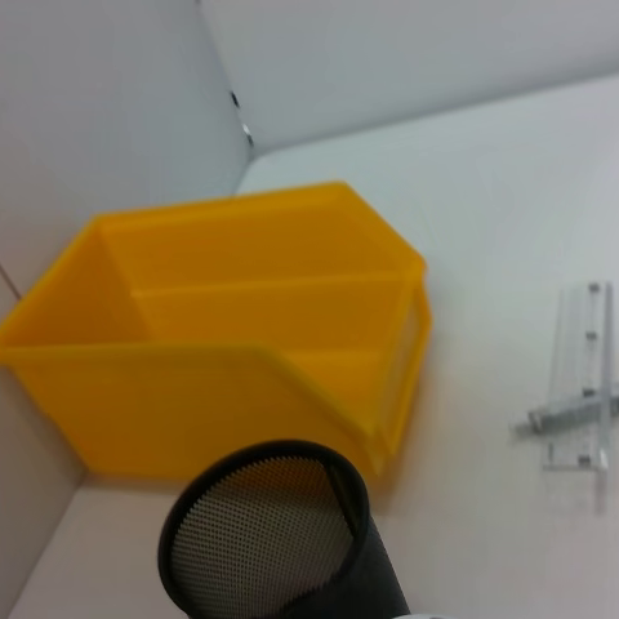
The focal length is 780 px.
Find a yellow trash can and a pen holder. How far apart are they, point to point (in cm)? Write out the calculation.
Yellow trash can: at (230, 375), depth: about 37.4 cm
Pen holder: at (272, 547), depth: about 34.7 cm
Offset across the image: about 7.6 cm
Depth offset = 37.4 - 34.7 = 2.7 cm
Total distance = sqrt(offset across the image^2 + depth offset^2) = sqrt(7.6^2 + 2.7^2) = 8.1 cm
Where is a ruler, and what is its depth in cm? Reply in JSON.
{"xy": [584, 375], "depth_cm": 41.7}
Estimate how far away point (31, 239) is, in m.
0.49
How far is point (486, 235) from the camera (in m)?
0.56
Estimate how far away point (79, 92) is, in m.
0.55
